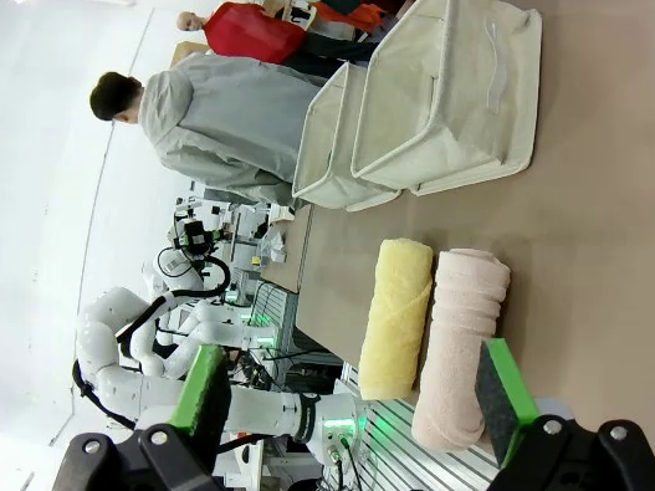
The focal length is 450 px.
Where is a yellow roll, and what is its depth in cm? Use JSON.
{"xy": [403, 275], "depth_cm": 59.9}
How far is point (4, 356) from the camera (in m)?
3.711
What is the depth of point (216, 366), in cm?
12.1
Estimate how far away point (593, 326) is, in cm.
35.9
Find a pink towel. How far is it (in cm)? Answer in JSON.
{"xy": [472, 281], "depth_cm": 44.7}
